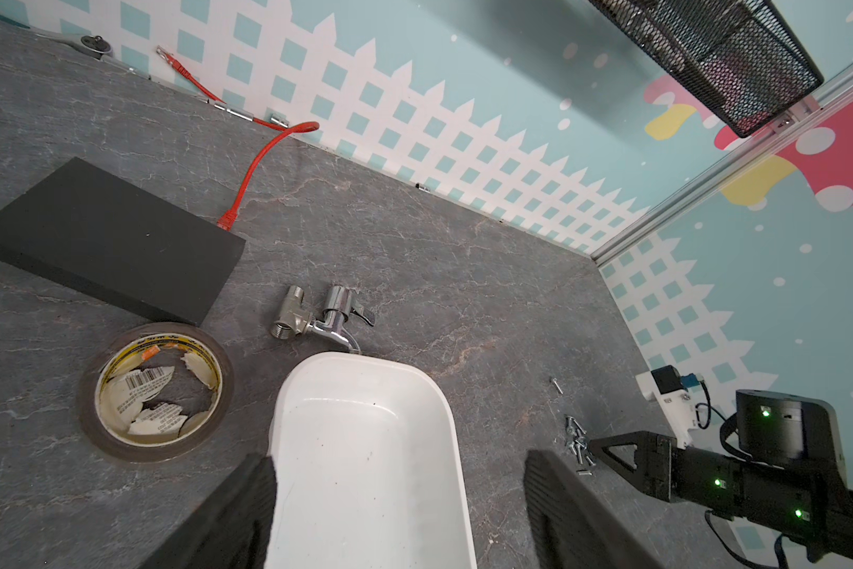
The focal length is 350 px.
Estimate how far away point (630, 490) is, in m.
0.498
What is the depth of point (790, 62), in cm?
43.6
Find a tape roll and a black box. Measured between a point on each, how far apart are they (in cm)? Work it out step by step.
Tape roll: pixel (108, 427), depth ≈ 23.6 cm
Black box: pixel (91, 233), depth ≈ 28.9 cm
Gap in the image plane ≈ 14.1 cm
Depth gap = 28.9 - 23.6 = 5.3 cm
Straight-line distance = √(gap in the image plane² + depth gap²) = √(14.1² + 5.3²) = 15.1 cm
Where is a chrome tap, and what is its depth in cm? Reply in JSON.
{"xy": [294, 322], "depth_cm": 34.4}
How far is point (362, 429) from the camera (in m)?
0.342
